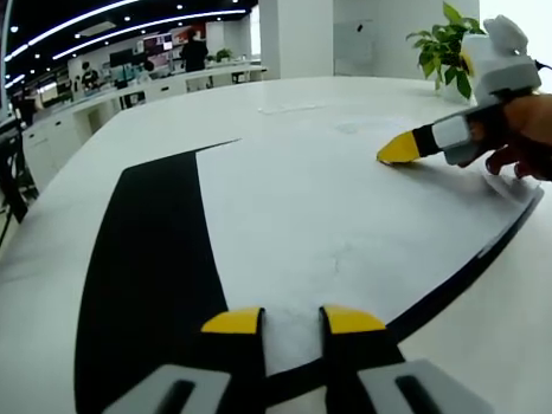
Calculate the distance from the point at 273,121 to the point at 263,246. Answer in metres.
It's about 0.309 metres.

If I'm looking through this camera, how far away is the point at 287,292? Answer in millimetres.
Around 134 millimetres.

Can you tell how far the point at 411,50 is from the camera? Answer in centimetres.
207.4 centimetres or so.

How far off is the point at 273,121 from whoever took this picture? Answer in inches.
Its depth is about 16.5 inches.

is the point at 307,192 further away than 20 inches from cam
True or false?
false

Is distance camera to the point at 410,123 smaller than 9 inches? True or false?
false

